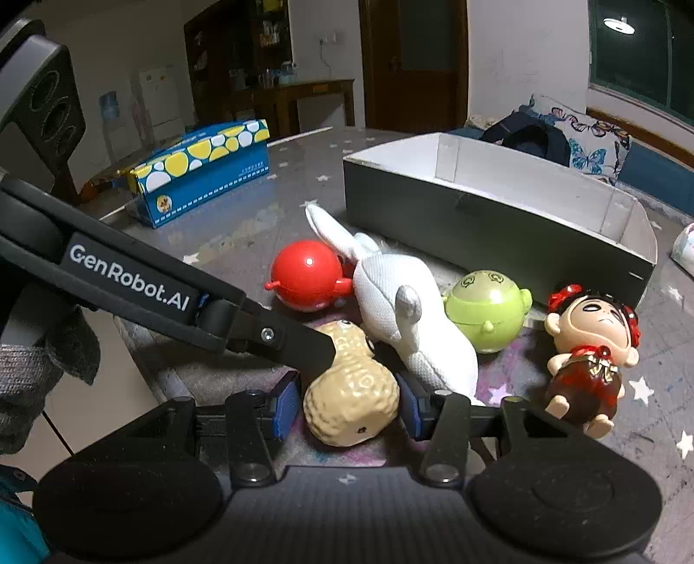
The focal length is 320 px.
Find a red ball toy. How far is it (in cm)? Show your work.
Location: (307, 277)
Endpoints: (286, 246), (322, 308)
Apparent span = sqrt((322 - 286)^2 + (308 - 246)^2) = 72 px
Actual span ≈ 4.8 cm
Depth = focal length * actual span / apparent span = 320 * 4.8 / 72 = 21.3 cm
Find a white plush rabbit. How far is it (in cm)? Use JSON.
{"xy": [425, 353], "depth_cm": 14.1}
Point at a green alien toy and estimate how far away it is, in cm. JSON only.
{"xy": [485, 304], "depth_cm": 16.1}
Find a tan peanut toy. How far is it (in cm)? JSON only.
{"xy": [350, 402], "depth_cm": 11.5}
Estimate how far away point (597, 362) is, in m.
0.12
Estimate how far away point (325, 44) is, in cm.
203.6
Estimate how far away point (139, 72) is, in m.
2.64
